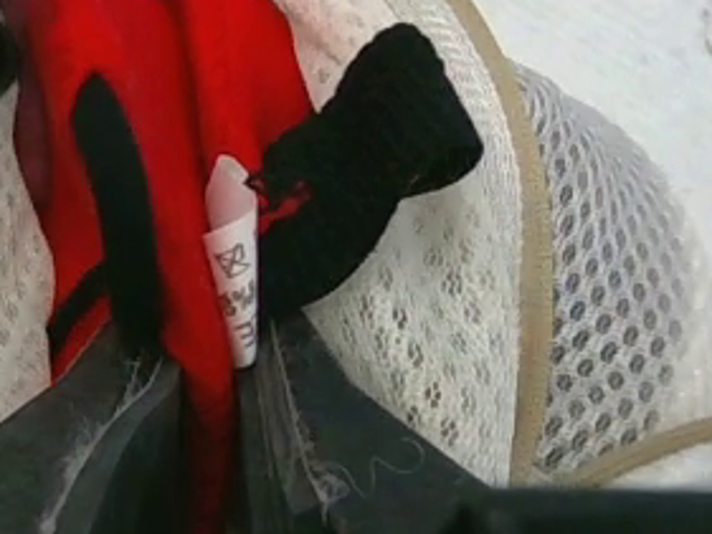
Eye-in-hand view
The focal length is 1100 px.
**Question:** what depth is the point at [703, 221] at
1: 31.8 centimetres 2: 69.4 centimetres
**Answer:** 1

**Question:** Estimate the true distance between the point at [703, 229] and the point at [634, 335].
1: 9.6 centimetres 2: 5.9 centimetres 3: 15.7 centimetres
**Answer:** 1

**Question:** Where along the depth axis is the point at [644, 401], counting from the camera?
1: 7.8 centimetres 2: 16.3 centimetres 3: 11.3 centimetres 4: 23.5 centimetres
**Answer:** 4

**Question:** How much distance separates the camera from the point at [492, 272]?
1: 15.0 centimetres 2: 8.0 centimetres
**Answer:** 1

